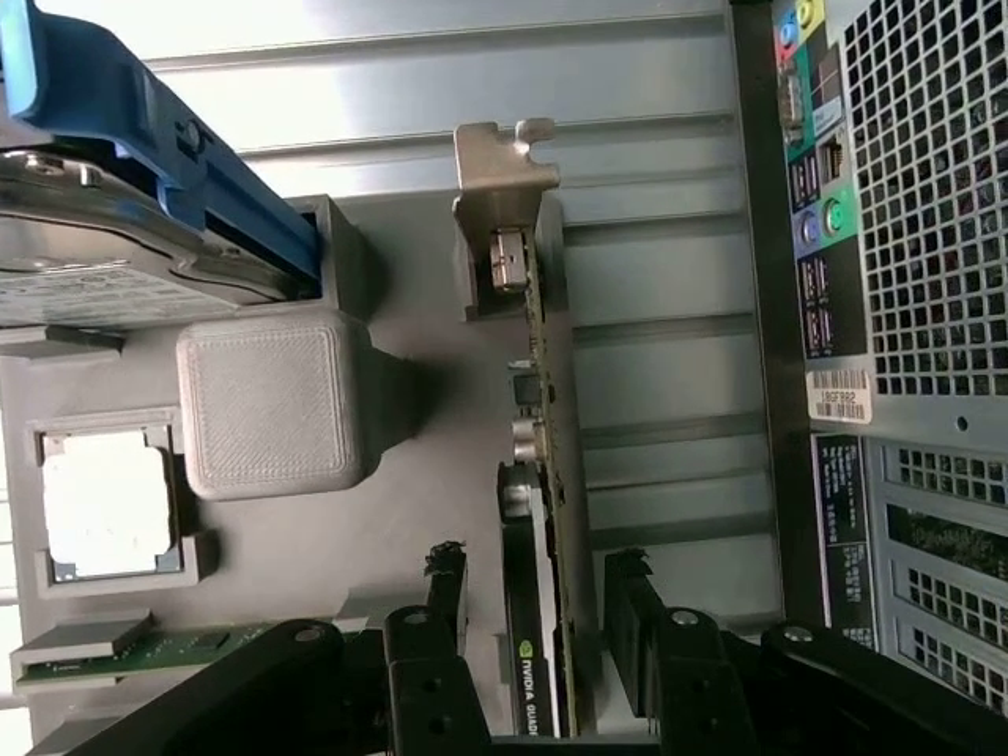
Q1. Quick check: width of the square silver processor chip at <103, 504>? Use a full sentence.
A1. The breadth of the square silver processor chip at <103, 504> is about 0.045 m.

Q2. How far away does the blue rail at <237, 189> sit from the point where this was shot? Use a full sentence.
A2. Relative to the camera, the blue rail at <237, 189> sits at a depth of 0.134 m.

